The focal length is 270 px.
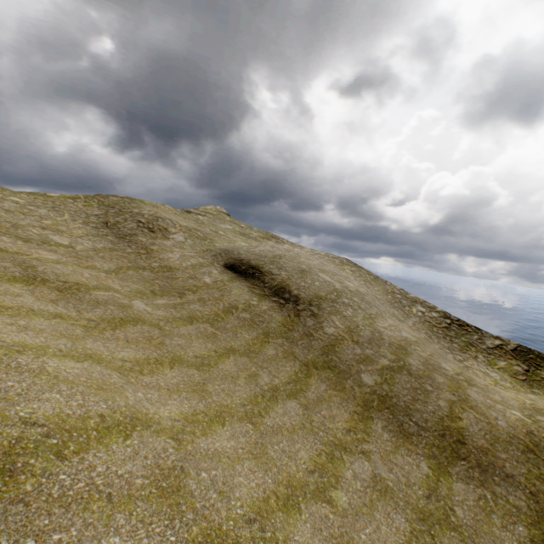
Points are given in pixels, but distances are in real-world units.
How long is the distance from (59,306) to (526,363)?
132 ft

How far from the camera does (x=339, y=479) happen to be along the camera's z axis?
28.4 ft

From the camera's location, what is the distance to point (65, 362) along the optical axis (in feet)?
23.3

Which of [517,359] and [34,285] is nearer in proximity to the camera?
[34,285]

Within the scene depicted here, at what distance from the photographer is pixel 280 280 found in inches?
842

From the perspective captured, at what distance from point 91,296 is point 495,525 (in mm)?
17505

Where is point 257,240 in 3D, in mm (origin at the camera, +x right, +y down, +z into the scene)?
(-2367, -5072, 43281)

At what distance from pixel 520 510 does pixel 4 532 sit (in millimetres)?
14089

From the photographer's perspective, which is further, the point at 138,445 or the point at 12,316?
the point at 12,316

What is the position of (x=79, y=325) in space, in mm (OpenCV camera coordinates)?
(-7238, 1997, 10227)

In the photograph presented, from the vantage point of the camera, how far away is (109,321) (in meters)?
11.5

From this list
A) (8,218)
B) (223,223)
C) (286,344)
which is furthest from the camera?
(223,223)

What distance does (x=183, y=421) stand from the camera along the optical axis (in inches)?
306

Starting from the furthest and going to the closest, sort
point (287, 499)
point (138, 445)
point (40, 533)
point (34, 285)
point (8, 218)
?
1. point (8, 218)
2. point (34, 285)
3. point (287, 499)
4. point (138, 445)
5. point (40, 533)

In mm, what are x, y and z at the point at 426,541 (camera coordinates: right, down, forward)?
(4431, 7727, 7812)

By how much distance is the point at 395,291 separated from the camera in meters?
36.5

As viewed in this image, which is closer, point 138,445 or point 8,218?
point 138,445

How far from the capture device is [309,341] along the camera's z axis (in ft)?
51.6

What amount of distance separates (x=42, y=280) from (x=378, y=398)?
1604 cm

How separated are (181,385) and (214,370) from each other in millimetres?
2025

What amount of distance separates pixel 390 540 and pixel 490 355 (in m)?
30.3

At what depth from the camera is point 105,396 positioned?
22.4 feet

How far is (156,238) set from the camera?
24.7 metres
